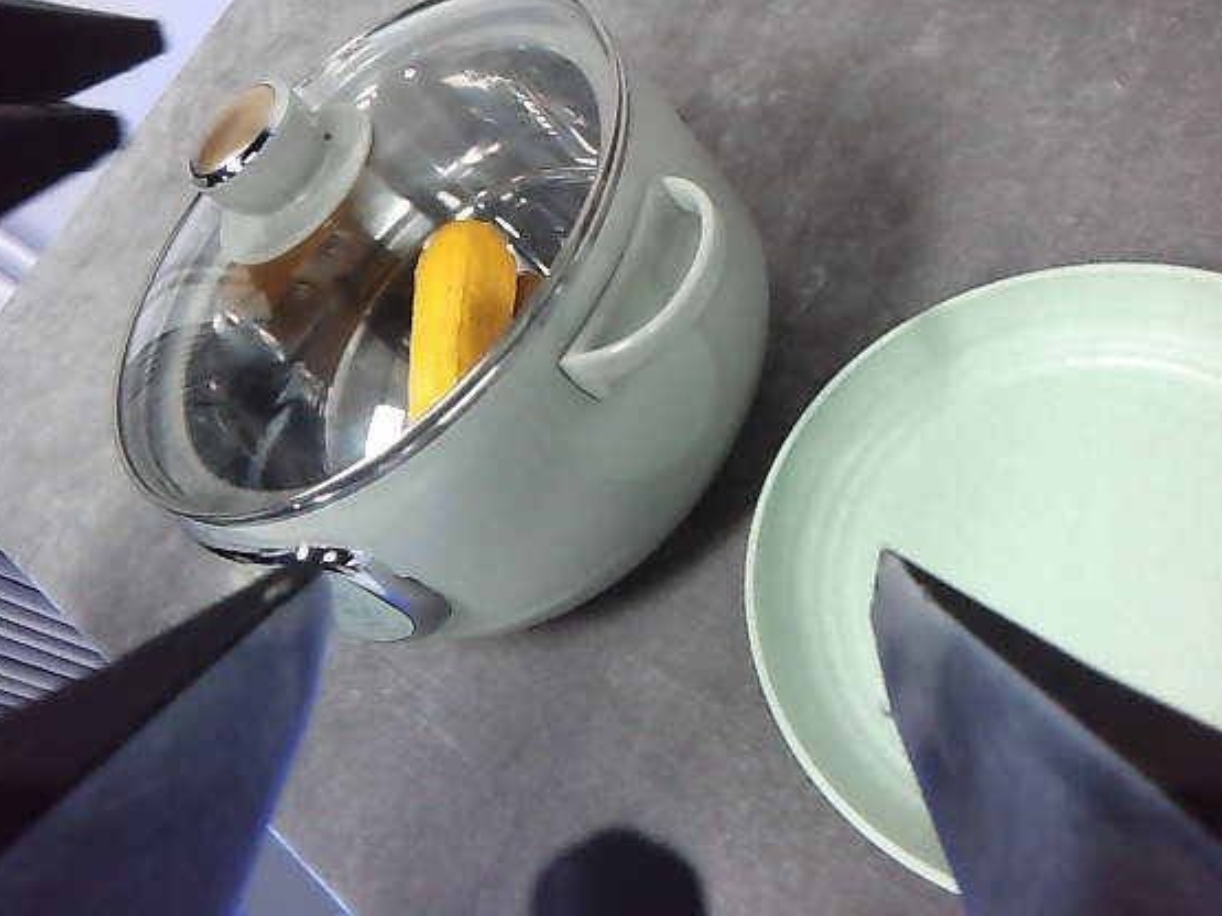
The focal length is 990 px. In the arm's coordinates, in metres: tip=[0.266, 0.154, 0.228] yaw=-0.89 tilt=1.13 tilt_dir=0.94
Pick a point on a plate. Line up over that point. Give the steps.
Plate: at (1049, 498)
Spot straight below the gripper: (956, 912)
Error right in the picture ≈ 0.058 m
Error up in the picture ≈ 0.113 m
Picture right, in the arm's axes = (cos(yaw), sin(yaw)) = (cos(-0.89), sin(-0.89)) = (0.629, -0.777)
Picture up, in the arm's axes = (-sin(yaw), cos(yaw)) = (0.777, 0.629)
Move = error right × picture right + error up × picture up = 0.058 × (0.629, -0.777) + 0.113 × (0.777, 0.629) = (0.124, 0.026) m
Goal = tip + move = (0.266, 0.154) + (0.124, 0.026) = (0.390, 0.180) m
Length of the move = √(0.124² + 0.026²) = 0.127 m
Lined up before moving (within 0.02 m)? 0.127 ≥ 0.02, so no
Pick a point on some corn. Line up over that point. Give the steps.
Corn: at (459, 311)
Spot straight below the gripper: (956, 912)
Error right in the picture ≈ -0.130 m
Error up in the picture ≈ 0.212 m
Picture right, in the arm's axes = (cos(yaw), sin(yaw)) = (cos(-0.89), sin(-0.89)) = (0.629, -0.777)
Picture up, in the arm's axes = (-sin(yaw), cos(yaw)) = (0.777, 0.629)
Move = error right × picture right + error up × picture up = -0.130 × (0.629, -0.777) + 0.212 × (0.777, 0.629) = (0.083, 0.234) m
Goal = tip + move = (0.266, 0.154) + (0.083, 0.234) = (0.349, 0.388) m
Length of the move = √(0.083² + 0.234²) = 0.248 m
Lined up before moving (within 0.02 m)? 0.248 ≥ 0.02, so no
